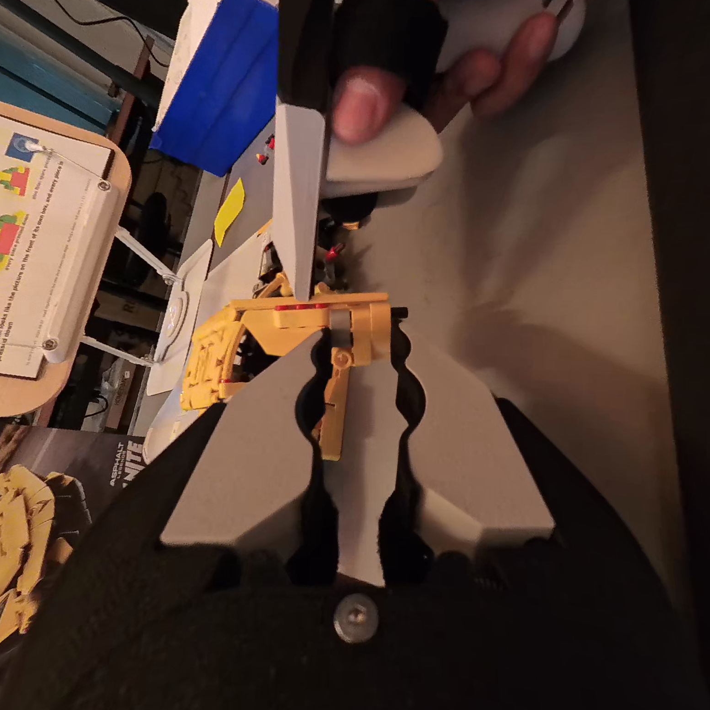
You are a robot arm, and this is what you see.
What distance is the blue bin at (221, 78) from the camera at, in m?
0.436 m.

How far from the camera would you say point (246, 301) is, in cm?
15.8 cm.

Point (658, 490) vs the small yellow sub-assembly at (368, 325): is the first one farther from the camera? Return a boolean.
False

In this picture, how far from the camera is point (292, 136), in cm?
12.0 cm.

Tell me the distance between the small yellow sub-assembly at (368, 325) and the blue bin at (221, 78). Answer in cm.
45.2 cm.

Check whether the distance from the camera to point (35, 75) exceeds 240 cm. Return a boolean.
True

